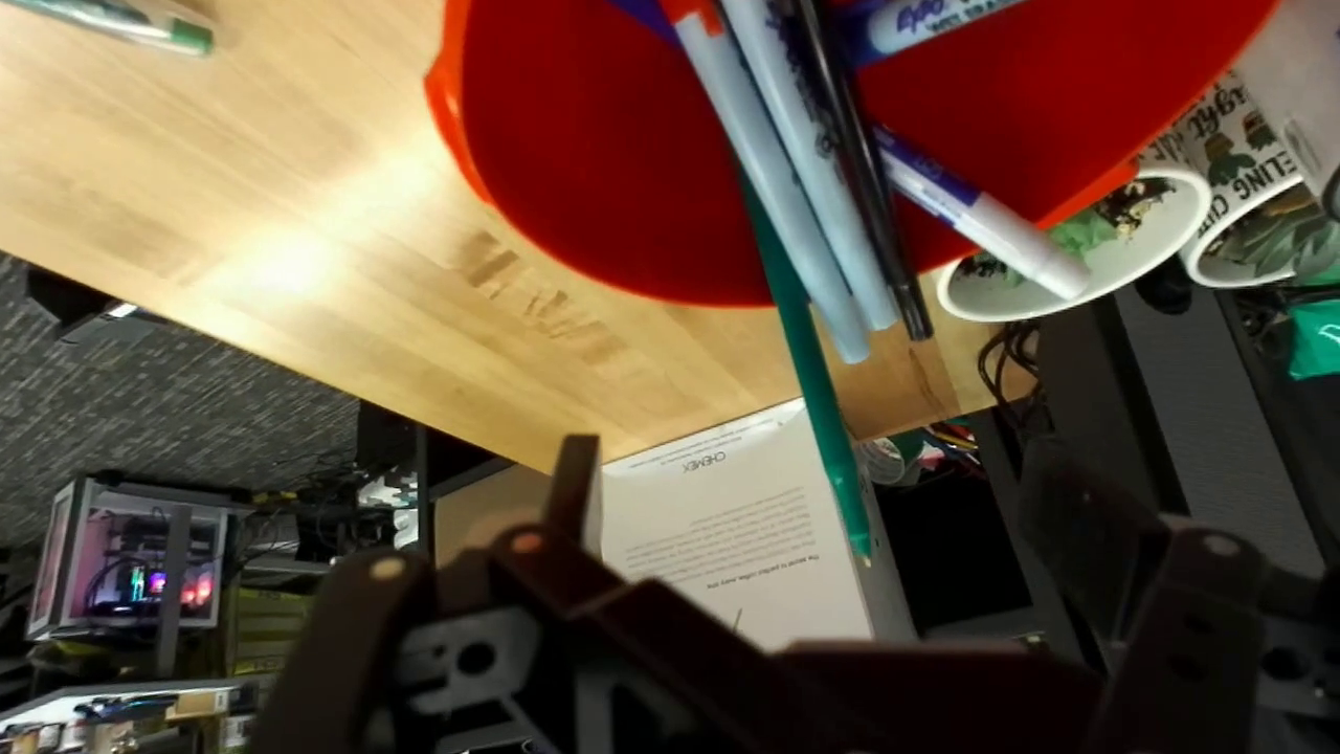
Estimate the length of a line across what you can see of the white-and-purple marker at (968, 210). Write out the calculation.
Real span ~ 5.5 cm
Edges: (879, 150), (1084, 288)
Span in pixels = sqrt((1084 - 879)**2 + (288 - 150)**2) = 247 px
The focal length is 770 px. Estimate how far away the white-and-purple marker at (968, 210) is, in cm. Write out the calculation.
Distance = focal length * real span / span in pixels = 770 * 5.5 / 247 = 17.1 cm
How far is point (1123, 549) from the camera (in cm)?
12.6
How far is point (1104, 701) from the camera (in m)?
0.075
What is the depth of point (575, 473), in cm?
13.5
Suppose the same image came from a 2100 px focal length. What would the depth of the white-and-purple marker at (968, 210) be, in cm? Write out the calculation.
Distance = focal length * real span / span in pixels = 2100 * 5.5 / 247 = 46.8 cm
